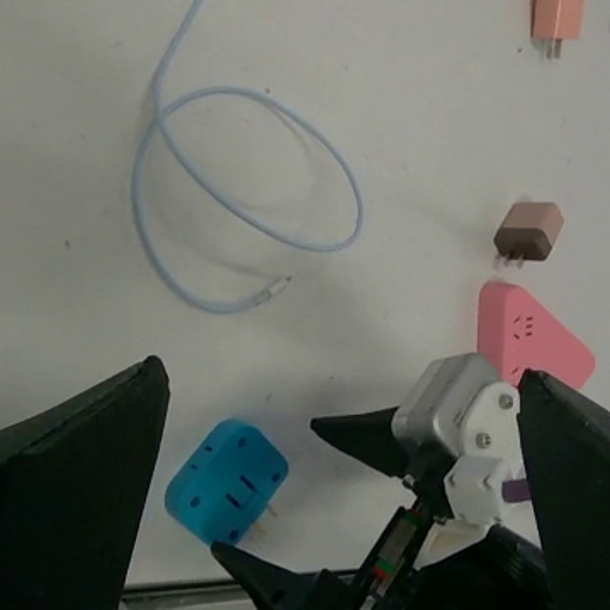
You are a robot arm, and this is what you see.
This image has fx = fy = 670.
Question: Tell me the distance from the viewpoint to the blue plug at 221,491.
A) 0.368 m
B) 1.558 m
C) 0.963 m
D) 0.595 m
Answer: A) 0.368 m

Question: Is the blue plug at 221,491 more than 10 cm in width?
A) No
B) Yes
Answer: A) No

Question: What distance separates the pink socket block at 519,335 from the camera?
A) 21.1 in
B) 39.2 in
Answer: A) 21.1 in

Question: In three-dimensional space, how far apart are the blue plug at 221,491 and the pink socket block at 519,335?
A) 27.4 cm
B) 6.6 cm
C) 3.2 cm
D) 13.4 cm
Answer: A) 27.4 cm

